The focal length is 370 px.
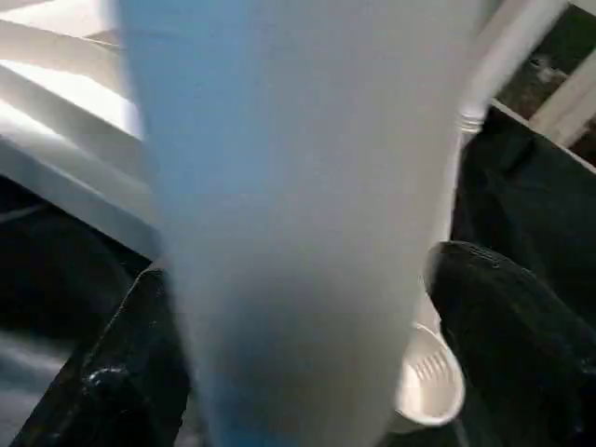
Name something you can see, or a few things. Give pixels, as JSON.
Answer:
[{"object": "round white ribbed socket", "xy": [430, 380]}]

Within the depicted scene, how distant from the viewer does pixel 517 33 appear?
35.9 centimetres

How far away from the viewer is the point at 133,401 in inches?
2.27

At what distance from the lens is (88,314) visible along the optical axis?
0.749 ft

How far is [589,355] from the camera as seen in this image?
0.056 m

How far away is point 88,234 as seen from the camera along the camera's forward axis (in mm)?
256

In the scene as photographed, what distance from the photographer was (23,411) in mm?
186

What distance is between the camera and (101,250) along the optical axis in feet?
0.826

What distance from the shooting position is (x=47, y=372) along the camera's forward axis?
0.200 meters
